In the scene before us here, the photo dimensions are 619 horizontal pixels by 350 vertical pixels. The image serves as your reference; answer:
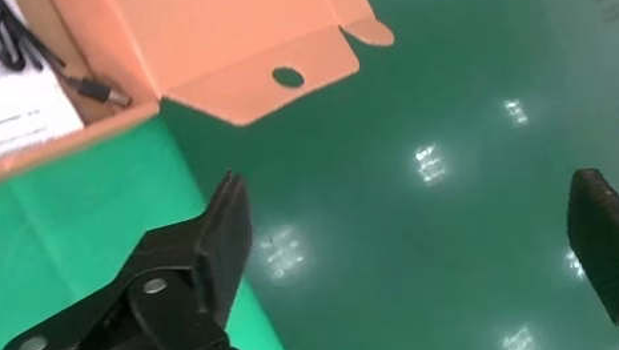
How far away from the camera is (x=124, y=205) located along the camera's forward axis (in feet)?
1.263

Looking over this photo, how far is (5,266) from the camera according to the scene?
0.336m

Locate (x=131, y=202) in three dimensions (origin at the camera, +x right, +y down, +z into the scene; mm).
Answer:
(-113, 18, 388)

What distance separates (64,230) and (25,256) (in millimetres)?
25

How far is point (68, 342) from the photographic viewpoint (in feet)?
0.323

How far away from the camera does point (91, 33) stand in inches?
15.30

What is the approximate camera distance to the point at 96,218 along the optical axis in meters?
0.372

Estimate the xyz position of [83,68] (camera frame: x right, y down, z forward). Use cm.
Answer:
(-14.7, -7.0, 39.7)

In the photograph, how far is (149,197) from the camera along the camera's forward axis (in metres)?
0.398

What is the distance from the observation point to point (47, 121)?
37.4 centimetres

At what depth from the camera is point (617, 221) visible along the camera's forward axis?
0.395 ft

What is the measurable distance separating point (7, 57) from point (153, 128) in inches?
3.78

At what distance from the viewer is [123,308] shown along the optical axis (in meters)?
0.110

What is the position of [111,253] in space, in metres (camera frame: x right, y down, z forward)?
(-0.120, 0.048, 0.371)
